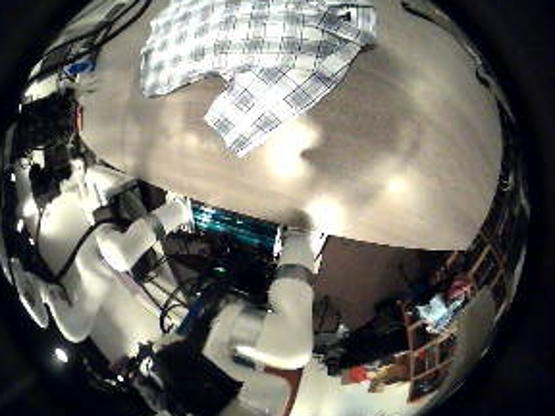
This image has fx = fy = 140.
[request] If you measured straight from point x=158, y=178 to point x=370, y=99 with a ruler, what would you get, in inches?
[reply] 21.4 inches
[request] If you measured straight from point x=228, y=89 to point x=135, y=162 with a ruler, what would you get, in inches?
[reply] 16.6 inches
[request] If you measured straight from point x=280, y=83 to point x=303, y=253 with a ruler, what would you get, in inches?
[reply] 14.2 inches
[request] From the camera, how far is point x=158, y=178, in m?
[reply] 0.343 metres
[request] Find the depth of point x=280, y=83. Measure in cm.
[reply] 19.4 centimetres
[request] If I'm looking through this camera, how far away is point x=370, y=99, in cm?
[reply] 17.9 centimetres
